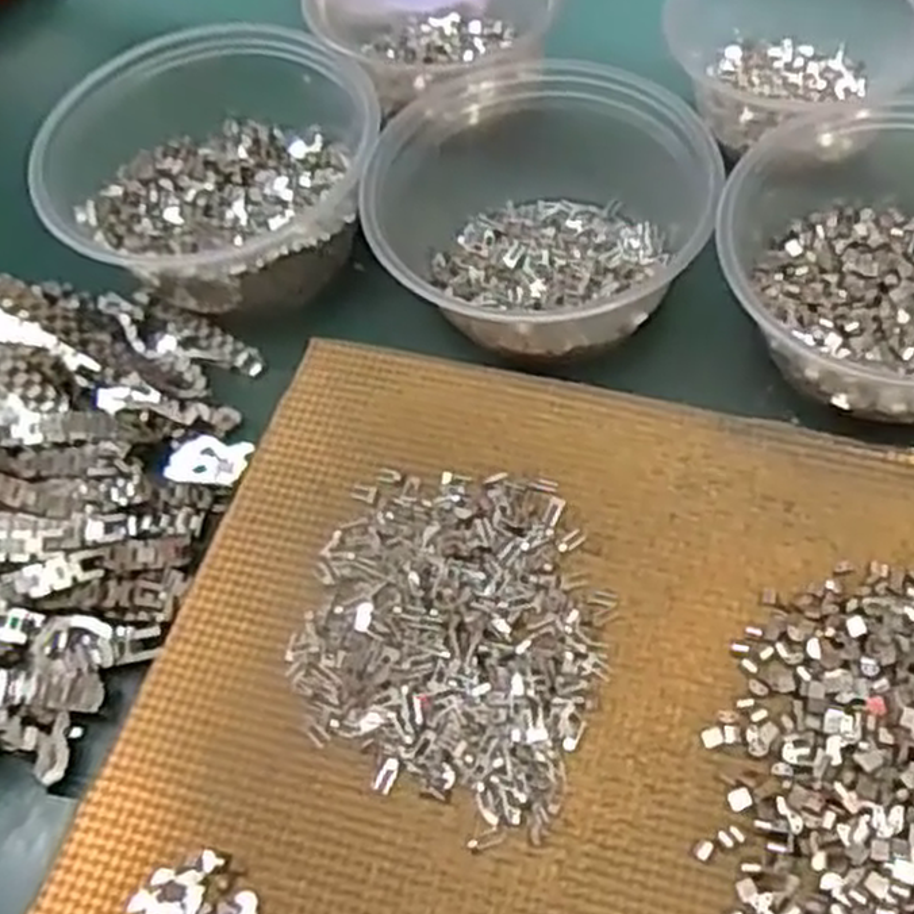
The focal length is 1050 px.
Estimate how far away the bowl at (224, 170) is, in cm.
43.7
